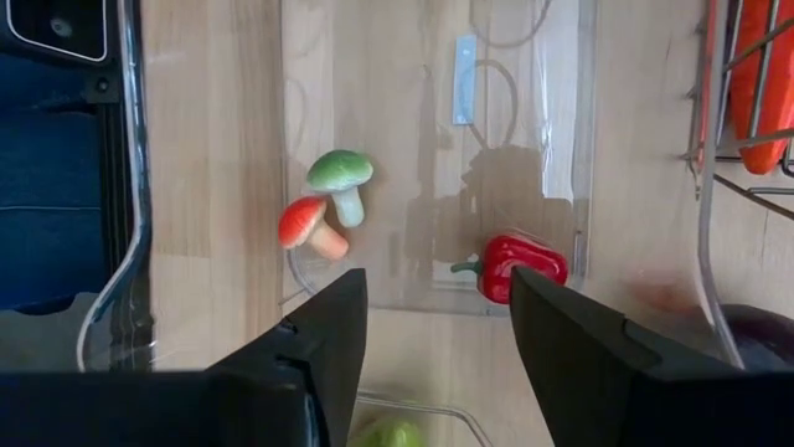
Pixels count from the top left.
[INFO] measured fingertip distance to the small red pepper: 6cm
